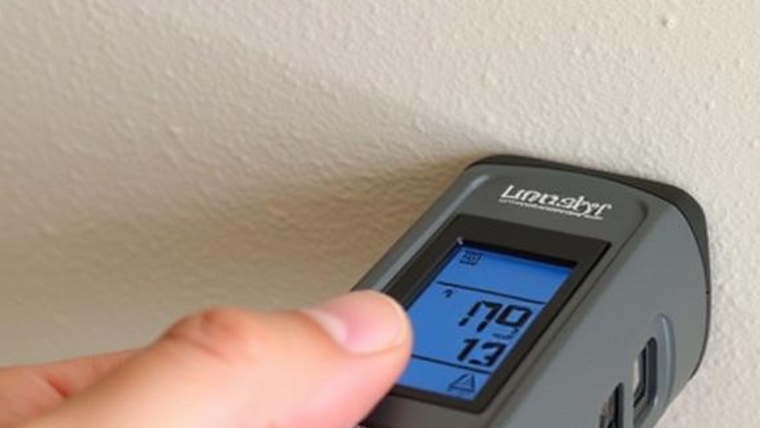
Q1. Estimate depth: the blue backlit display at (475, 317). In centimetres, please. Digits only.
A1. 42.9

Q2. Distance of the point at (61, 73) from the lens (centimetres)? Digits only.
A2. 50.6

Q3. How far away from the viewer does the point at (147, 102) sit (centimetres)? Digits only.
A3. 50.0

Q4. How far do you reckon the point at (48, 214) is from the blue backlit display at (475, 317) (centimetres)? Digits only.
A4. 13.3

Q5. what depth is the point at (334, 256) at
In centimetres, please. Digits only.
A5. 49.9

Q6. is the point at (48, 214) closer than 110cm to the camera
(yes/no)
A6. Yes

